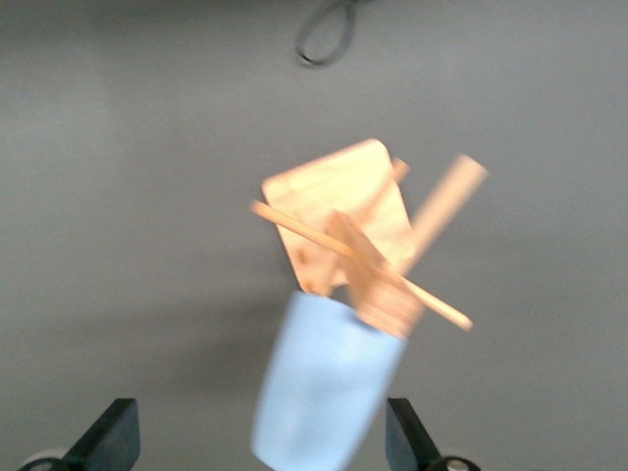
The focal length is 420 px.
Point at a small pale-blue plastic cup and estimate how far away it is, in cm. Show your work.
Location: (333, 365)
Edges: (266, 370), (375, 414)
Size in the image = sqrt((375 - 266)**2 + (414 - 370)**2) = 118 px
Real size ~ 7.5 cm
Distance = focal length * real size / size in the image = 420 * 7.5 / 118 = 26.7 cm
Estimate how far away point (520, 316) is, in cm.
58.0
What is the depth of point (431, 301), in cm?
32.7
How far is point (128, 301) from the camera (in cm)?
59.4
